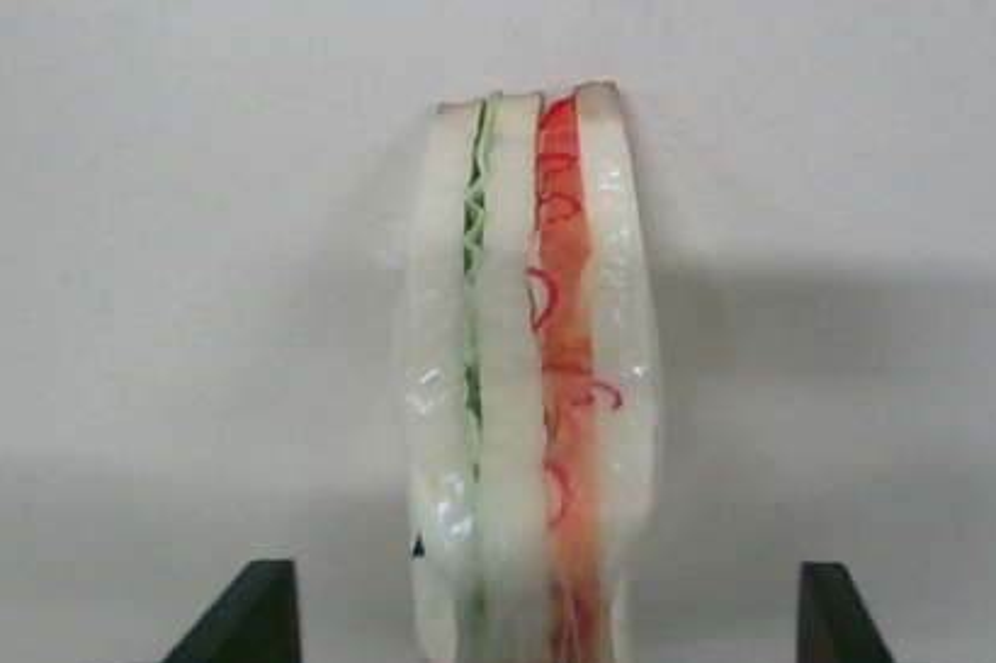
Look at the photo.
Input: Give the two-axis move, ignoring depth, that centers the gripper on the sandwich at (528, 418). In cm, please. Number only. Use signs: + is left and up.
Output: 0.6, 2.4
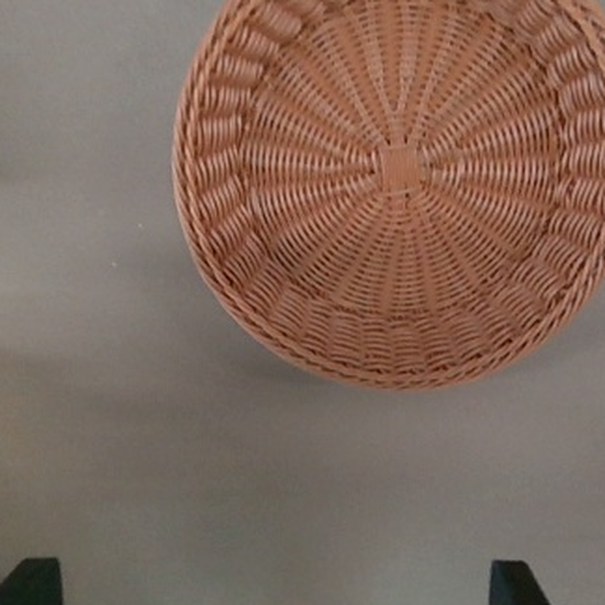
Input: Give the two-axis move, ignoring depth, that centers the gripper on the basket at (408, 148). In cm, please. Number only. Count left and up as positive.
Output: -6.3, 12.4
